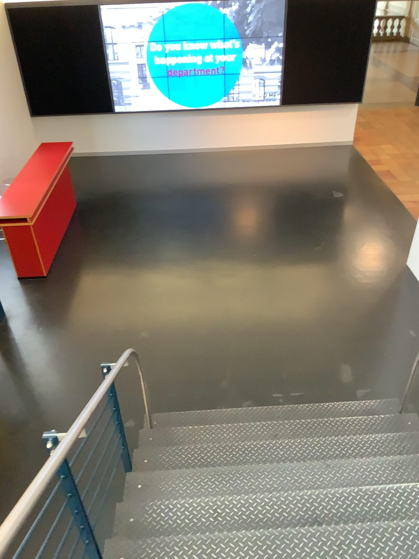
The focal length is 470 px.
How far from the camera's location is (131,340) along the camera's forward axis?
488cm

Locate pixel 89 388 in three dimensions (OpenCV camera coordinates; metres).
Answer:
(-1.10, 1.06, 4.30)

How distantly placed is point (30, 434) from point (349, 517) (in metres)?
2.69

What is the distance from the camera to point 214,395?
13.9ft

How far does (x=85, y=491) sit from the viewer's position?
2.40 metres

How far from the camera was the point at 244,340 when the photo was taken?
15.9ft

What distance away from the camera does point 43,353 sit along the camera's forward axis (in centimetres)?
474

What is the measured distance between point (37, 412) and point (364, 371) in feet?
9.94

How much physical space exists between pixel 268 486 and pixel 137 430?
1288 millimetres

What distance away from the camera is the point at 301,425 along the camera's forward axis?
3.54 meters

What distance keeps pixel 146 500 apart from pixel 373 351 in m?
2.88

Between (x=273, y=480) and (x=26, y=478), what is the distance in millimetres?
1945

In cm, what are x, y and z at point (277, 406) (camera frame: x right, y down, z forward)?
(59, 113, 398)

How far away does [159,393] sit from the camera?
427cm

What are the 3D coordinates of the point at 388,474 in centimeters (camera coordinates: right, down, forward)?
(108, 120, 279)

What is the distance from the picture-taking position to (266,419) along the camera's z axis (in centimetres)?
371

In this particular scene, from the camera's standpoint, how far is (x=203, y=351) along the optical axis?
472 centimetres
